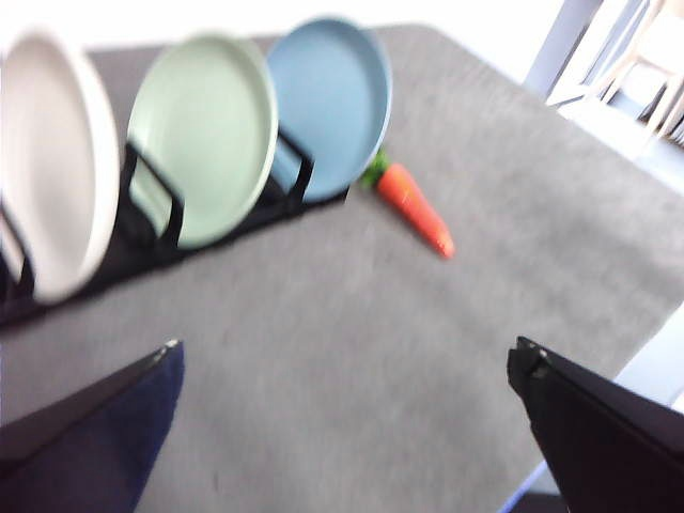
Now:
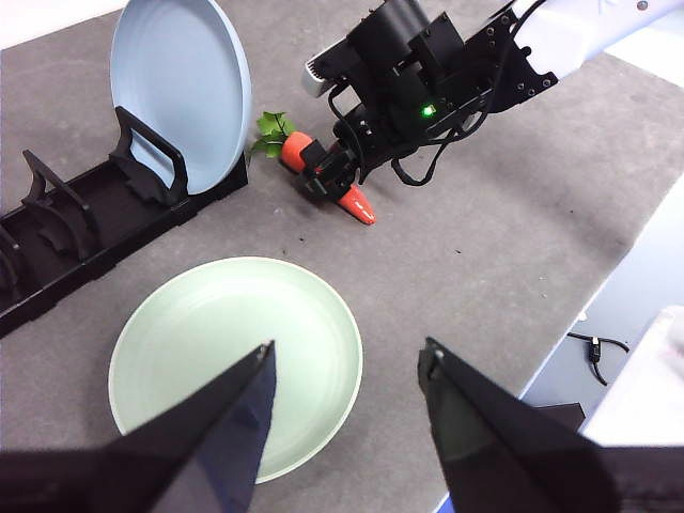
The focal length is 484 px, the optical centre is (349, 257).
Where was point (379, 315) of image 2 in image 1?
[455, 335]
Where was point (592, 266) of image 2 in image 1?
[631, 334]
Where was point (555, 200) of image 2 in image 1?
[600, 274]
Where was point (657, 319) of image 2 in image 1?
[681, 390]
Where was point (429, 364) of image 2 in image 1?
on the gripper
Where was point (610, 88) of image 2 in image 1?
[644, 195]
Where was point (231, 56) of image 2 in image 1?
[376, 94]
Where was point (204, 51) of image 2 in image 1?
[349, 86]
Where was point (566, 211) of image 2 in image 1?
[610, 285]
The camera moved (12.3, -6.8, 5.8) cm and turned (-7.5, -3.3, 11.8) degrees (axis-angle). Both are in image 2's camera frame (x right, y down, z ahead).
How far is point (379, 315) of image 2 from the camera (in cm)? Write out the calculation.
Same point in image 1: (455, 335)
Lens distortion: small
Corrected for the turn = (455, 335) rotated by (7.5, 3.3, -11.8) degrees = (491, 246)
Shift in x = 491 − 379 = 112 px
Pixels from centre = 491 − 349 = 142 px
Depth = (focal length × move right − pixels from centre × move ahead) / shift = (484 × 12.3 − 142 × 5.8) / 112 = (5953.2 − 823.6) / 112 = 5129.6 / 112 = 45.8 cm
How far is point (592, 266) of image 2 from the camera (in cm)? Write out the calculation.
Same point in image 1: (631, 334)
Lens distortion: small
Corrected for the turn = (631, 334) rotated by (7.5, 3.3, -11.8) degrees = (672, 208)
Shift in x = 672 − 592 = 80 px
Pixels from centre = 672 − 349 = 323 px
Depth = (focal length × move right − pixels from centre × move ahead) / shift = (484 × 12.3 − 323 × 5.8) / 80 = (5953.2 − 1873.4) / 80 = 4079.8 / 80 = 51.0 cm
